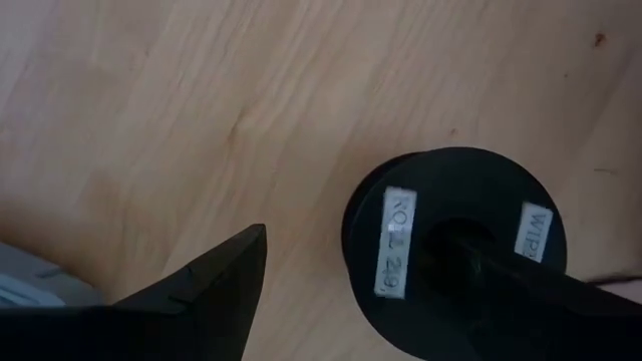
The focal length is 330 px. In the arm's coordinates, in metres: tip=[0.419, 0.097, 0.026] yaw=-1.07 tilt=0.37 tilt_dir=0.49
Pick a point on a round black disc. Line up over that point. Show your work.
Round black disc: pixel (452, 250)
Where the gripper would land: (353, 240)
Offset right in the image ≈ 0.027 m
Offset up in the image ≈ 0.000 m
Image right, in the arm's axes = (cos(yaw), sin(yaw)) = (cos(-1.07), sin(-1.07)) = (0.480, -0.877)
Image up, in the arm's axes = (-sin(yaw), cos(yaw)) = (0.877, 0.480)
Move = offset right × image right + offset up × image up = 0.027 × (0.480, -0.877) + 0.000 × (0.877, 0.480) = (0.013, -0.024) m
Target = tip + move = (0.419, 0.097) + (0.013, -0.024) = (0.432, 0.073) m
Length of the move = √(0.013² + (-0.024)²) = 0.027 m
Lined up to begin with (within 0.02 m)? 0.027 ≥ 0.02, so no
